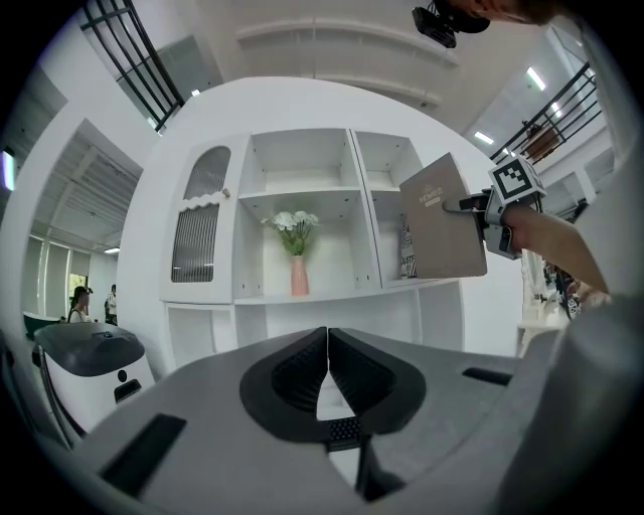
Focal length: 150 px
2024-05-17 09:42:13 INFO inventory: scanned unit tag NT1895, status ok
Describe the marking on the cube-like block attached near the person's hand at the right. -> It has a black-and-white square marker pattern on it.
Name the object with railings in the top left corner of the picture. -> A black metal railing
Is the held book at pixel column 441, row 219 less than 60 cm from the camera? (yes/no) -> yes
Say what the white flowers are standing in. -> The white flowers are standing in a pink vase on the shelf.
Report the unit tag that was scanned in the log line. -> NT1895
